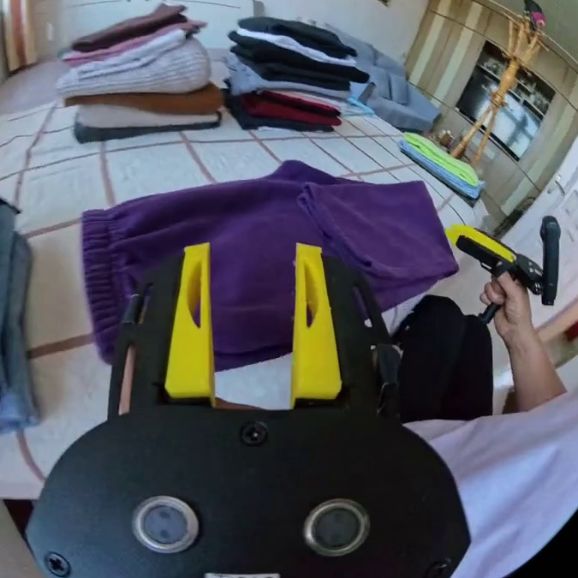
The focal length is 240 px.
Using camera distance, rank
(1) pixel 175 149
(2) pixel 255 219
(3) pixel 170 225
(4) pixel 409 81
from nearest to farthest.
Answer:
(3) pixel 170 225 → (2) pixel 255 219 → (1) pixel 175 149 → (4) pixel 409 81

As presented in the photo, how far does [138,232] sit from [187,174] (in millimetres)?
254

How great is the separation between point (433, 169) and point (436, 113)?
3.675m

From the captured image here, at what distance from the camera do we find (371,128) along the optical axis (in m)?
1.049

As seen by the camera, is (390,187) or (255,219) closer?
(255,219)

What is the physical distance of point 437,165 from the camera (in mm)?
919

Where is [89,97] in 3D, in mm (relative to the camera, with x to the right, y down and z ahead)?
(-422, -410, 283)

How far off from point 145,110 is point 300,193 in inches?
17.17

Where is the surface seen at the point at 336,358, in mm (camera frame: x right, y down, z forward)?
(16, 23, 78)

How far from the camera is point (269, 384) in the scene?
1.024ft

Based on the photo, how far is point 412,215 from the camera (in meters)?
0.567

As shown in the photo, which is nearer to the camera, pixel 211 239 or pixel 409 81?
pixel 211 239

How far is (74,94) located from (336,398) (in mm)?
648

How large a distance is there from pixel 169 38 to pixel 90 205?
16.78 inches

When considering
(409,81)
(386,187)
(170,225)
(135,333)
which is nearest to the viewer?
(135,333)

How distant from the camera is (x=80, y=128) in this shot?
33.9 centimetres

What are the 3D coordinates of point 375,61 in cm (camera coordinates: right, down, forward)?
(144.5, -309.7, 233.6)

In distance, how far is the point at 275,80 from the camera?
509 mm

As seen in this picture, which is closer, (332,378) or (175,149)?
(332,378)

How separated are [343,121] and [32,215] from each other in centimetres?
123.4

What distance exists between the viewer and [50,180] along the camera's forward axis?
0.301 meters

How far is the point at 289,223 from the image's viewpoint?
414 mm

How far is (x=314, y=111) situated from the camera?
68.0 centimetres
